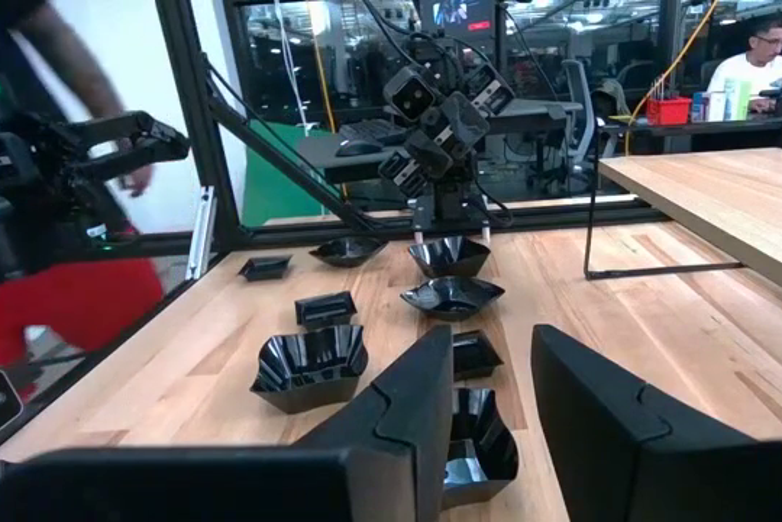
How far to go forward till I'm level with the glossy black dish at (x=310, y=363)?
25.5 centimetres
Lateral offset, tool tip to the glossy black dish at (x=310, y=363)?
left 13.6 centimetres
